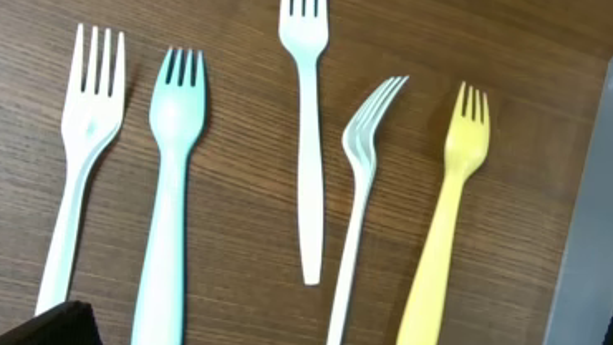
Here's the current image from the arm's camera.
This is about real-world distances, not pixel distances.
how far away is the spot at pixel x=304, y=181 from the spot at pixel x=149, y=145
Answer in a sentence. The 3D distance between the spot at pixel x=149, y=145 and the spot at pixel x=304, y=181 comes to 7.9 cm.
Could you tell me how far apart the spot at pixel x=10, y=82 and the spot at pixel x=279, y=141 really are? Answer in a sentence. From the spot at pixel x=10, y=82 to the spot at pixel x=279, y=141 it is 13.1 cm.
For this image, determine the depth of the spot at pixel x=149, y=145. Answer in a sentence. The distance between the lens and the spot at pixel x=149, y=145 is 27.6 cm.
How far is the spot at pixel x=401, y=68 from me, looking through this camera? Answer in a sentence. From the viewpoint of this photo, the spot at pixel x=401, y=68 is 30.5 cm away.
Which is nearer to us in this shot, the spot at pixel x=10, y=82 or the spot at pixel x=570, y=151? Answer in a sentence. Of the spot at pixel x=10, y=82 and the spot at pixel x=570, y=151, nearest the camera position is the spot at pixel x=10, y=82.
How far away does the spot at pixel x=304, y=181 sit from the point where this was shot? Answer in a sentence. Seen from the camera, the spot at pixel x=304, y=181 lies at a depth of 28.3 cm.
